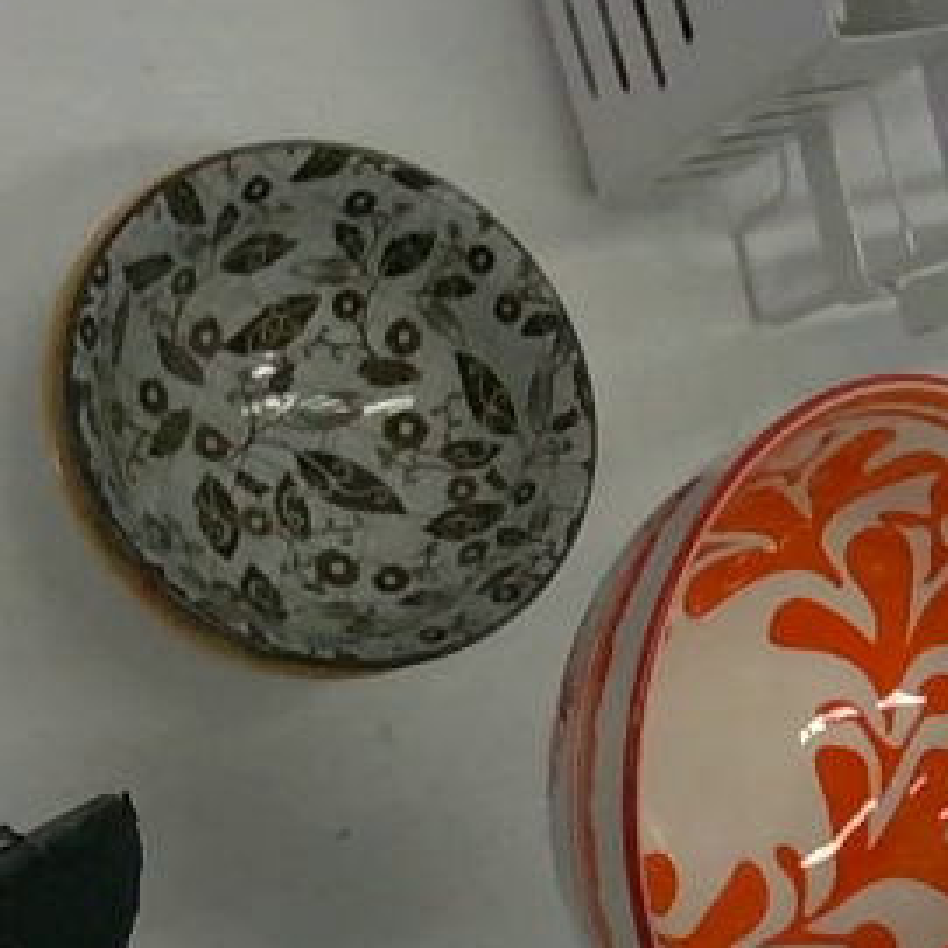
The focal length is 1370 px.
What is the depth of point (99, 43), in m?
0.335
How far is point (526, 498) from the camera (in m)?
0.329
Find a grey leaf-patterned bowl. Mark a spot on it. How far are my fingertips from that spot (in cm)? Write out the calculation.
Where the fingertips would meet: pixel (534, 890), depth ~ 14.8 cm
Grey leaf-patterned bowl: pixel (327, 407), depth ~ 34.2 cm
Forward = object depth - fingertip depth = 34.2 - 14.8 = 19.4 cm
Right of the fingertips ~ -6.3 cm
Down from the fingertips ~ -8.9 cm
Straight-line distance = sqrt(forward**2 + right**2 + down**2) = sqrt(19.4**2 + (-6.3)**2 + (-8.9)**2) = 22.3 cm
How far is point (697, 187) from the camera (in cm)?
41.6
